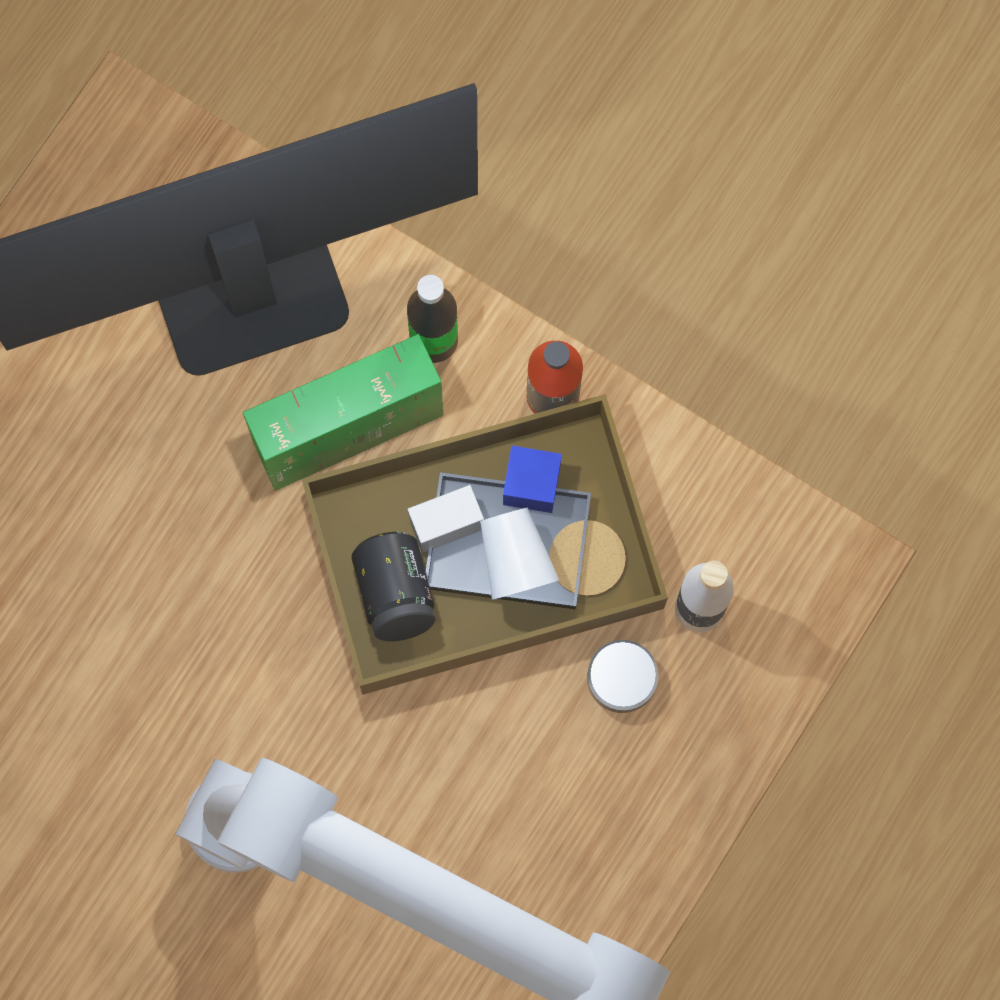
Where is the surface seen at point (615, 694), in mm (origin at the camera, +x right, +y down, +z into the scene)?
(138, 232, 3426)

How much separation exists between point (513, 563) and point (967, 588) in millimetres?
1237

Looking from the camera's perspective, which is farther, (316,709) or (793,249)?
(793,249)

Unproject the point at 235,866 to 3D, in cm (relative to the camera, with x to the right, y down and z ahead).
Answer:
(-30.8, 42.7, 334.2)

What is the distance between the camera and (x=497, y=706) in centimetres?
345.8

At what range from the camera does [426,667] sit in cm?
339.5

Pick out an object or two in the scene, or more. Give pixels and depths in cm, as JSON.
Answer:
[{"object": "cup", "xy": [515, 554], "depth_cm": 338.8}, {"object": "box", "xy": [346, 412], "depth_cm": 335.7}]

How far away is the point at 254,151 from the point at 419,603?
2.082 feet

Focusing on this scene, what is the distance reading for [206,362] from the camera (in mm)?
3534

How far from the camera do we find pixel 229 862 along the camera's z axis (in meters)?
3.315

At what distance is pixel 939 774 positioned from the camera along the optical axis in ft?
14.256

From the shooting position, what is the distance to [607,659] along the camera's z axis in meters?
3.435

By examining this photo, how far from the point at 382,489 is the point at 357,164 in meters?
0.457

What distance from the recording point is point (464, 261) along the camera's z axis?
14.792 feet

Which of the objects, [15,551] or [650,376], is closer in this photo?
[15,551]

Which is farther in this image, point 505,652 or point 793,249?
point 793,249

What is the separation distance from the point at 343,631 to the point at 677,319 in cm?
120.2

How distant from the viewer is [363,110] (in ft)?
14.959
